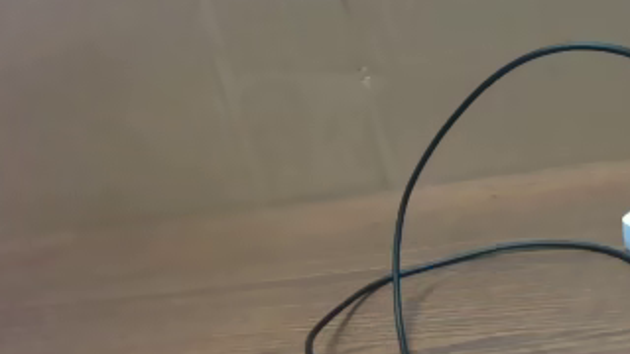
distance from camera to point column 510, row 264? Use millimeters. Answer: 458 mm
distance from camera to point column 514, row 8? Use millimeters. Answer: 554 mm
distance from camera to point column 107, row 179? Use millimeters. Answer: 762 mm
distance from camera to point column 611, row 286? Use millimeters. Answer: 399 mm
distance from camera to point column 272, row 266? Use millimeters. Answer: 566 mm
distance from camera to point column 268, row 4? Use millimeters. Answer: 625 mm
